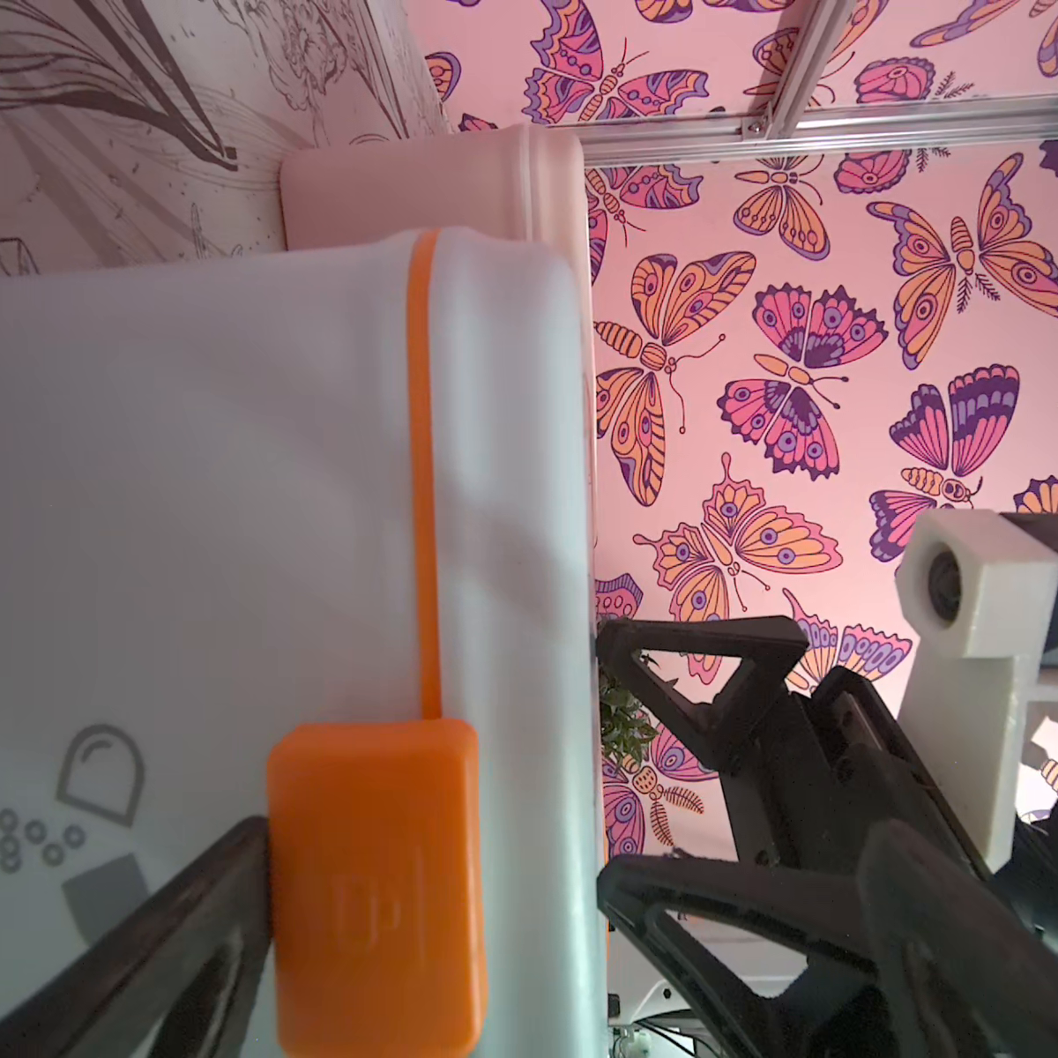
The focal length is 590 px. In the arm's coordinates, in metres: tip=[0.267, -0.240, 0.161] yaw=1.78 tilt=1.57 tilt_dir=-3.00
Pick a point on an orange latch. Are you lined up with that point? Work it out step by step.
Orange latch: pixel (372, 879)
Where the gripper would land if it went straight down: (116, 877)
Gap right in the picture ≈ -0.013 m, after correcting for the viewing angle (in raw pixels, the point is right of the landing spot)
Gap up in the picture ≈ -0.008 m
Picture right, in the arm's axes = (cos(yaw), sin(yaw)) = (cos(1.78), sin(1.78)) = (-0.208, 0.978)
Picture up, in the arm's axes = (-sin(yaw), cos(yaw)) = (-0.978, -0.208)
Move = gap right × picture right + gap up × picture up = -0.013 × (-0.208, 0.978) + (-0.008) × (-0.978, -0.208) = (0.011, -0.011) m
New position = tip + move = (0.267, -0.240) + (0.011, -0.011) = (0.278, -0.251) m
Distance to move = √(0.011² + (-0.011)²) = 0.016 m
Lined up (within 0.02 m)? 0.016 < 0.02, so yes
